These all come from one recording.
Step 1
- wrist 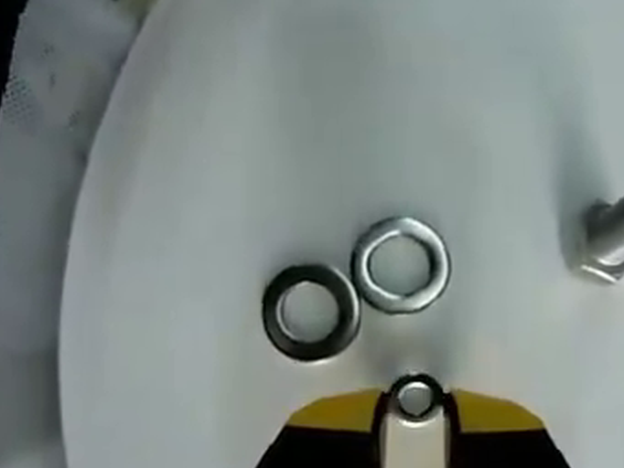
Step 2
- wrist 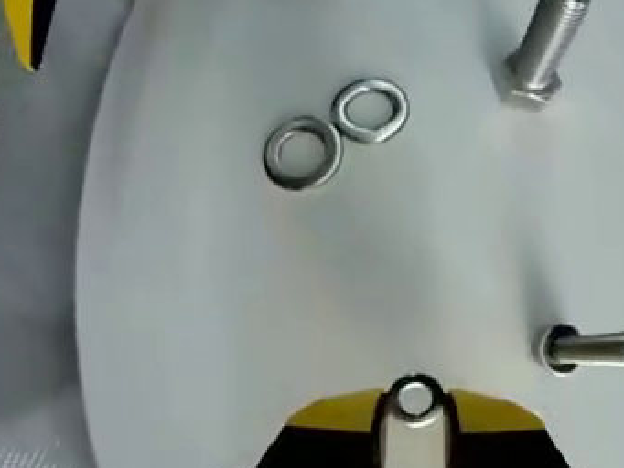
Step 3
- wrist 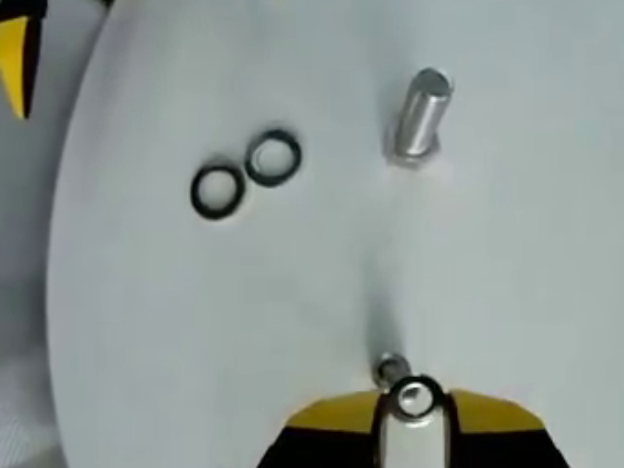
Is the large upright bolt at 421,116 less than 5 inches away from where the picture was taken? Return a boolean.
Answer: false
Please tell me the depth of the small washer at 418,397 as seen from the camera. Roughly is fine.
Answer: ~5 inches
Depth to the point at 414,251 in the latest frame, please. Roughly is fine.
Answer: ~8 inches
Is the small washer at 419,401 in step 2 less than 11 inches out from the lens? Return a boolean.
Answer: true
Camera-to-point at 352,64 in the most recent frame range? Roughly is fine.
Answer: ~9 inches
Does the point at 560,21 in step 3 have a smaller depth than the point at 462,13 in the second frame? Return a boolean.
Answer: false
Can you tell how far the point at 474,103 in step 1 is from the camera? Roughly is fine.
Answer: ~6 inches
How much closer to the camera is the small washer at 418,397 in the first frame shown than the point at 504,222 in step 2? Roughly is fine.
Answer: 1 inch
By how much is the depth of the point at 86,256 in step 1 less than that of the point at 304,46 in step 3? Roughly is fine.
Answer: 3 inches
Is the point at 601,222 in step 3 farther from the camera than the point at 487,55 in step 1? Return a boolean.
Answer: true
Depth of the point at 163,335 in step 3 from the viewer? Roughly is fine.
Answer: ~8 inches
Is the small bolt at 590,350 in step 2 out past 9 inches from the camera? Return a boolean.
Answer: false
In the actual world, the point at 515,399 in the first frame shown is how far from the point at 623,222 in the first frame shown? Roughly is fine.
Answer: ~3 inches
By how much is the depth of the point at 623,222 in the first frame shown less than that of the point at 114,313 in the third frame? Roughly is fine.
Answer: 5 inches
